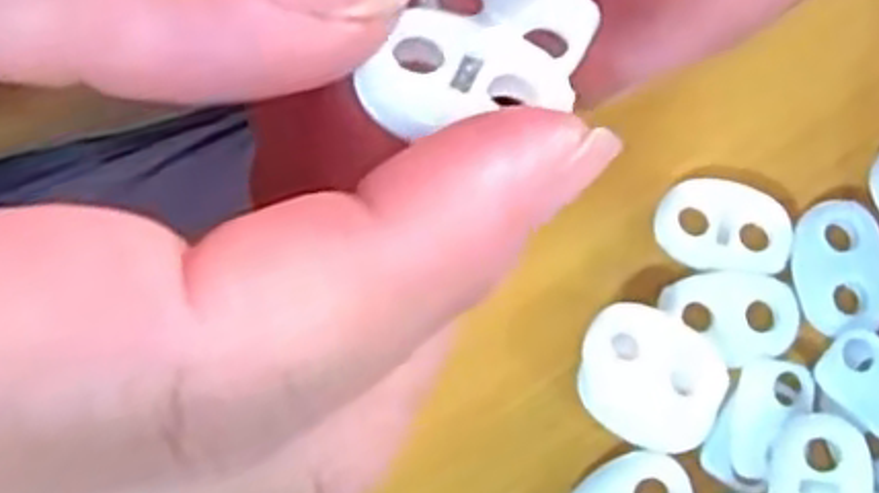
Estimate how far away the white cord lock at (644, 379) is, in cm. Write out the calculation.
Edge pixels: (582, 342), (723, 402)
Real span ≈ 2.3 cm
Apparent span = √((723 − 582)² + (402 − 342)²) = 153 px
Focal length ≈ 1150 px
Depth = focal length × real span / apparent span = 1150 × 2.3 / 153 = 17.3 cm
